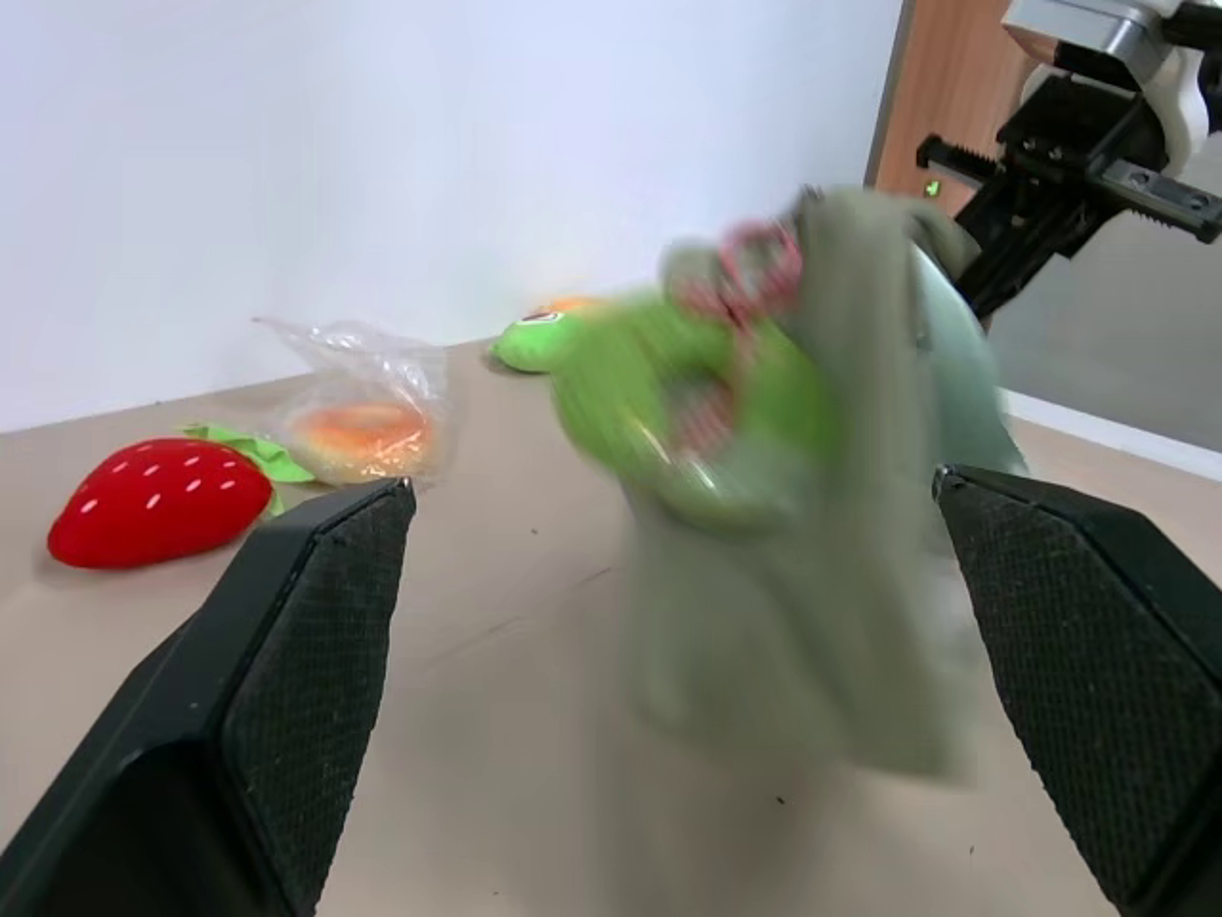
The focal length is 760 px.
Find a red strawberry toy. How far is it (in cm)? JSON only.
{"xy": [159, 503], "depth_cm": 40.2}
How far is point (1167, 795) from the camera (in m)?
0.06
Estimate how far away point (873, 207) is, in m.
0.19
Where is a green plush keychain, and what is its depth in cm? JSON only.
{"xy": [688, 394], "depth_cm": 19.2}
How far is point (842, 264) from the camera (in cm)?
18.5
